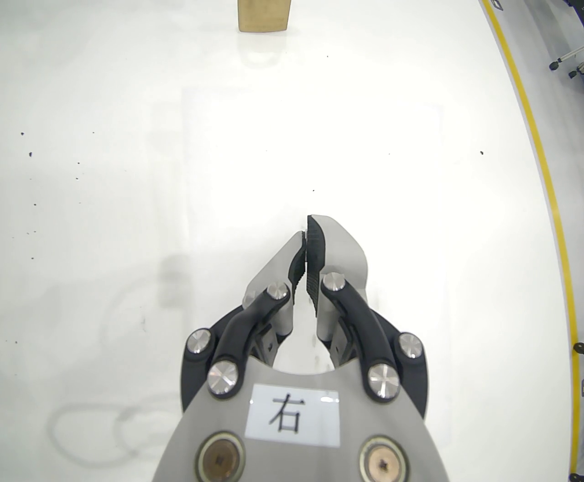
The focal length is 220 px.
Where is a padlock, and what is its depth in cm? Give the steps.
Position in the image: (264, 15)
Edge pixels: (237, 16), (288, 16)
Size in the image = 288 - 237 = 51 px
Real size ~ 4.3 cm
Distance = focal length * real size / size in the image = 220 * 4.3 / 51 = 18.5 cm
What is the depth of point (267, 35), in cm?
18.8
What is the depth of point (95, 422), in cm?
12.5
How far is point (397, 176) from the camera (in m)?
0.190
